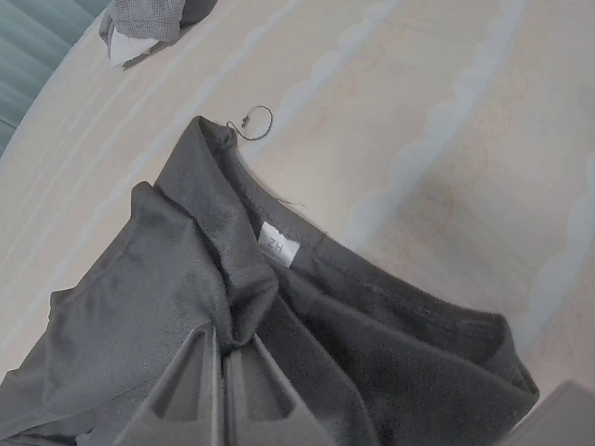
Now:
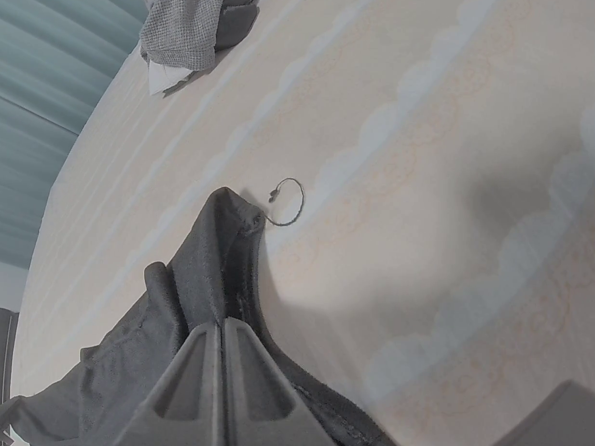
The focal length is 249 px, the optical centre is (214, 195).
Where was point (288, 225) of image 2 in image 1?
[260, 138]
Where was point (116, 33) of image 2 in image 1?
[63, 25]
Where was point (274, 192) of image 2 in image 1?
[245, 119]
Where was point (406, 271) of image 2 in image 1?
[360, 147]
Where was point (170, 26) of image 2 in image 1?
out of view
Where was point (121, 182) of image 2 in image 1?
[80, 150]
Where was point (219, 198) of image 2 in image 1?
[200, 121]
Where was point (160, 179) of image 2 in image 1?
[127, 135]
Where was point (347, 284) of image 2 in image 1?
[317, 166]
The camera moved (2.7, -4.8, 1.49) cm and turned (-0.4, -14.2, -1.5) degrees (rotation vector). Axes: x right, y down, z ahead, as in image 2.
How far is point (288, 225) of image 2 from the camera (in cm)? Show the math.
In image 1: (260, 138)
Lens distortion: small
Without the rotation = (260, 138) rotated by (0.4, 14.2, 1.5) degrees = (330, 134)
Shift in y = 134 − 225 = -91 px
Pixels from centre = 134 − 195 = -61 px
Depth = (focal length × move down − pixels from centre × move ahead) / shift = (249 × (-4.8) − (-61) × 1.49) / (-91) = (-1195.2 − (-90.89)) / (-91) = -1104.31 / (-91) = 12.1 cm
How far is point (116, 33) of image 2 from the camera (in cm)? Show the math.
In image 1: (63, 25)
Lens distortion: too large to triangulate
Depth ≈ 116.4 cm
